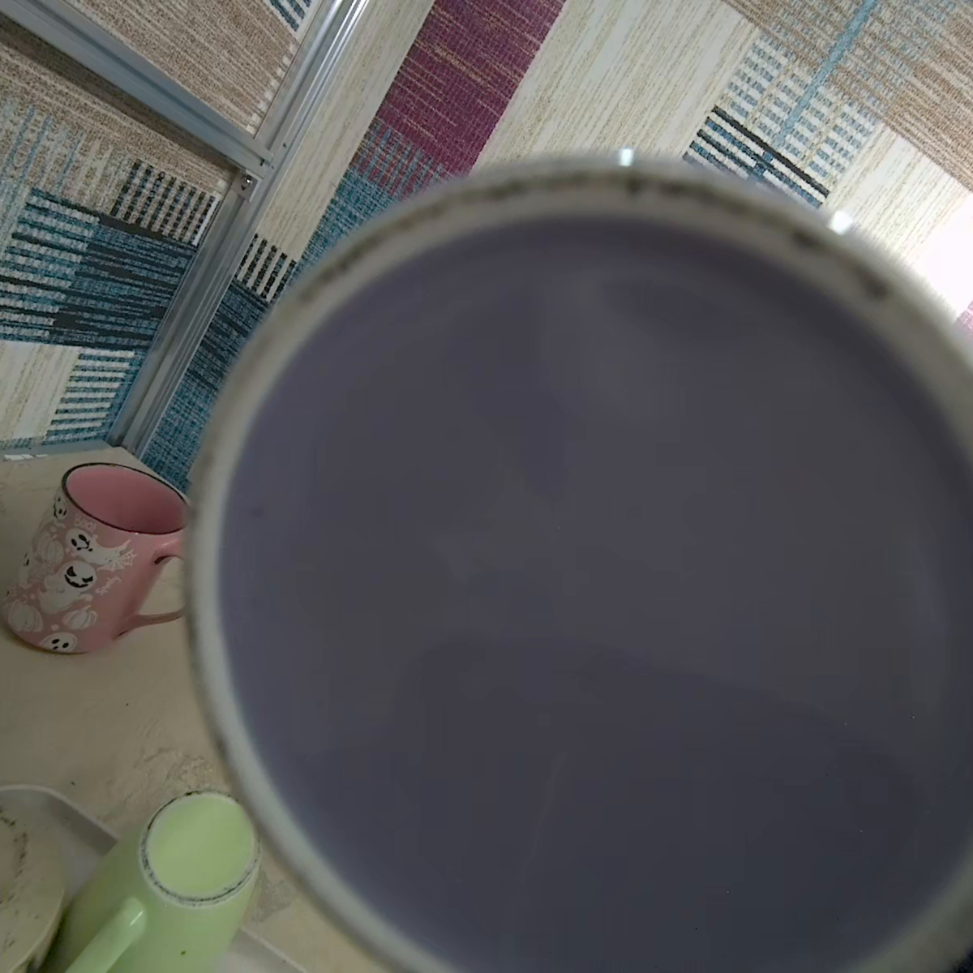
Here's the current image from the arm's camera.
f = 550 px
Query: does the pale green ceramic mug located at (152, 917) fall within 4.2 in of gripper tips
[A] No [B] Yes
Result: A
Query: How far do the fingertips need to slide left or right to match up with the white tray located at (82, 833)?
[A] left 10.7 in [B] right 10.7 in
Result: A
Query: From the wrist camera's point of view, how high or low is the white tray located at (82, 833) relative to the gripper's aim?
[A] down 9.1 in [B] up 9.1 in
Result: A
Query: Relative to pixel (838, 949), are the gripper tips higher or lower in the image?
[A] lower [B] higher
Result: B
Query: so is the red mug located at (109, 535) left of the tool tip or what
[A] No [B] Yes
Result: B
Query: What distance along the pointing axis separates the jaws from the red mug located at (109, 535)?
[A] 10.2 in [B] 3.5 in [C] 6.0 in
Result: A
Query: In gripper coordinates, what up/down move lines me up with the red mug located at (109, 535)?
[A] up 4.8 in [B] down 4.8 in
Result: B
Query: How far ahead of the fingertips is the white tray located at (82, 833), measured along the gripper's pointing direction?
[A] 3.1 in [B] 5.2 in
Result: B
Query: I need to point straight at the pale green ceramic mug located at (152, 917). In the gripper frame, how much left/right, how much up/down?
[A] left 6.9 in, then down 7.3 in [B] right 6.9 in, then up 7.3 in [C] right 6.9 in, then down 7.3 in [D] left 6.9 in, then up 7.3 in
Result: A
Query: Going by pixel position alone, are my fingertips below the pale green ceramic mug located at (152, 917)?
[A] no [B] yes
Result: A
